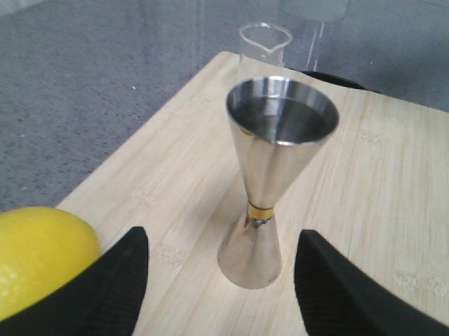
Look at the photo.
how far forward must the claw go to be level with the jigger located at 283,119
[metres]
0.059 m

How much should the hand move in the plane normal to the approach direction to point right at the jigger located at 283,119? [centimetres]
right by 2.8 cm, up by 3.0 cm

